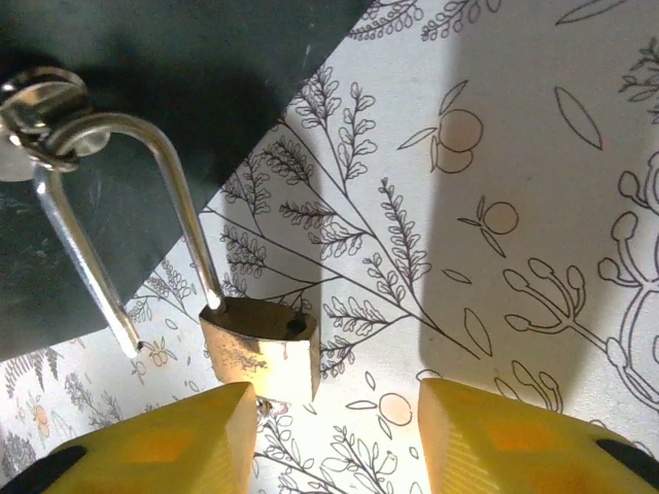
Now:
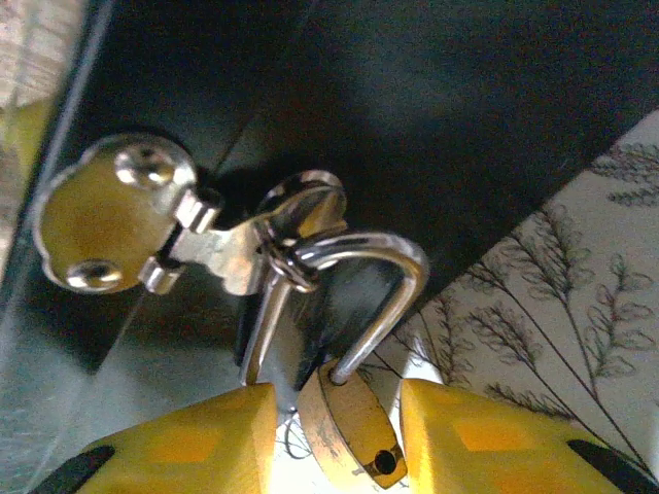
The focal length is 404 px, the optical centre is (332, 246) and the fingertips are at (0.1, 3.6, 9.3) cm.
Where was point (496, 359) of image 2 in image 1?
[284, 183]
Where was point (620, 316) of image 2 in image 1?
[357, 130]
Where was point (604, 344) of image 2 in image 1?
[350, 155]
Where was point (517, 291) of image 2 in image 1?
[294, 125]
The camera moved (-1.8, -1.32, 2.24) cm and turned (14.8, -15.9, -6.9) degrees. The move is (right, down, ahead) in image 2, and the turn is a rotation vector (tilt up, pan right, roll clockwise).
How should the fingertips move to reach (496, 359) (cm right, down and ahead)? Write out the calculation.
In image 1: (284, 183)
Lens distortion: small
With the camera's turn undone = (284, 183) rotated by (-14.8, 15.9, 6.9) degrees = (399, 290)
Shift in x = 399 - 496 = -97 px
Pixels from centre = 399 - 332 = 67 px
Depth = (focal length × move right - pixels from centre × move ahead) / shift = (404 × (-1.8) - 67 × 2.24) / (-97) = (-727.2 - 150.08) / (-97) = -877.28 / (-97) = 9.0 cm
Right of the camera = (x - centre x) × depth / focal length = (496 - 332) × 9.0 / 404 = 3.7 cm
Down from the camera = (y - centre y) × depth / focal length = (359 - 246) × 9.0 / 404 = 2.5 cm
From the fingertips = (right, down, depth) - fingertips = (3.7, 2.5, 9.0) - (0.1, 3.6, 9.3) = (3.6, -1.1, -0.3) cm
Is that point where the fingertips would close? maybe
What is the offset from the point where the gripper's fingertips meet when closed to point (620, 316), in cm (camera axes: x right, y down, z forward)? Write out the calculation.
In image 1: (357, 130)
Lens distortion: small
With the camera's turn undone = (357, 130) rotated by (-14.8, 15.9, 6.9) degrees = (480, 245)
Shift in x = 480 - 620 = -140 px
Pixels from centre = 480 - 332 = 148 px
Depth = (focal length × move right - pixels from centre × move ahead) / shift = (404 × (-1.8) - 148 × 2.24) / (-140) = (-727.2 - 331.52) / (-140) = -1058.72 / (-140) = 7.6 cm
Right of the camera = (x - centre x) × depth / focal length = (620 - 332) × 7.6 / 404 = 5.4 cm
Down from the camera = (y - centre y) × depth / focal length = (316 - 246) × 7.6 / 404 = 1.3 cm
From the fingertips = (right, down, depth) - fingertips = (5.4, 1.3, 7.6) - (0.1, 3.6, 9.3) = (5.3, -2.3, -1.7) cm
Is that point where the fingertips would close? no
